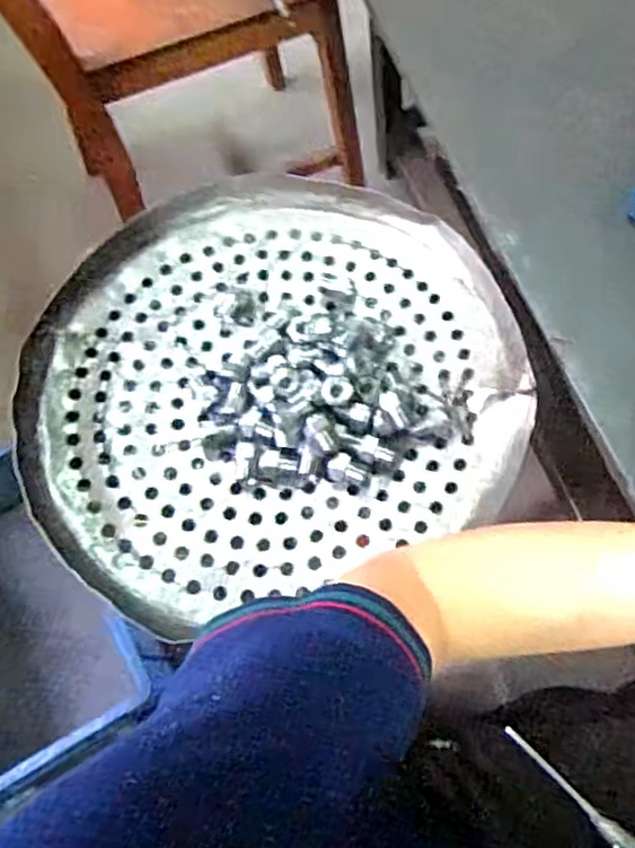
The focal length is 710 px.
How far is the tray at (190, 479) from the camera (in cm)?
57.4
